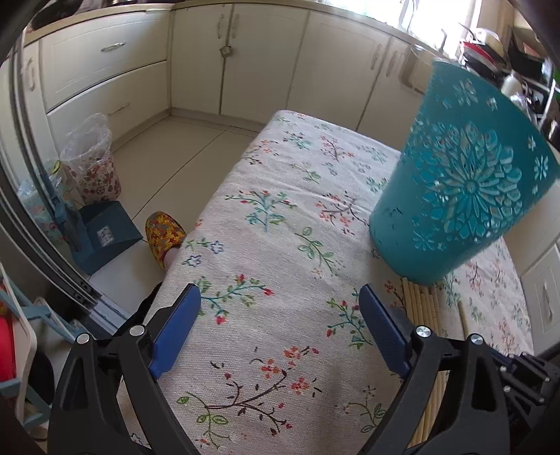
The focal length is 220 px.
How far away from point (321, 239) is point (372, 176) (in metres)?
0.14

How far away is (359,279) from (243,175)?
13.7cm

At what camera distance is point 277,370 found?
102 millimetres

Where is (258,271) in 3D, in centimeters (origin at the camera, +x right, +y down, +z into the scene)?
(-1.3, 2.9, 14.1)

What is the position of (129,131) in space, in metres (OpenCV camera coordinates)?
(-0.820, -0.528, 0.893)

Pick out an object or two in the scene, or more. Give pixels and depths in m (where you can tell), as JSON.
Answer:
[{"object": "blue box", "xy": [104, 234], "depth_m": 0.562}, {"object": "bagged bin", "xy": [91, 161]}, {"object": "yellow slipper", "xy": [164, 234], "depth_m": 0.493}, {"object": "table", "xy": [280, 195], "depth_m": 0.191}]

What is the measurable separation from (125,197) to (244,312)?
2.773 ft

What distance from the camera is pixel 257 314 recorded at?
0.12m

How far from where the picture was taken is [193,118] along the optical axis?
1.15 metres

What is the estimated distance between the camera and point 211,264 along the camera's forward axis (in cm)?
13.6

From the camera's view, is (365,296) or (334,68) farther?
(334,68)

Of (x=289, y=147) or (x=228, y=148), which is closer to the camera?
(x=289, y=147)

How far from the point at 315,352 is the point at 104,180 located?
0.83 meters

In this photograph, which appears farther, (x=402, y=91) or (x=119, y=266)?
(x=402, y=91)

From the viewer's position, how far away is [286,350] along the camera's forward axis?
0.11 metres

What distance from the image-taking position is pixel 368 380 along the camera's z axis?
103 mm

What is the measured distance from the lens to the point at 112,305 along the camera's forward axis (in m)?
0.45

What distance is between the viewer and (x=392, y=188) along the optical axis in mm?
156
